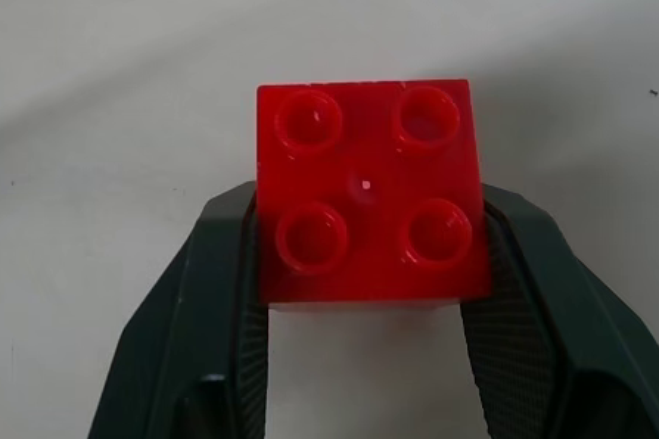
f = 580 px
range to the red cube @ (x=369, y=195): 7.8 centimetres
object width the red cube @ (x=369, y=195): 3.0 centimetres
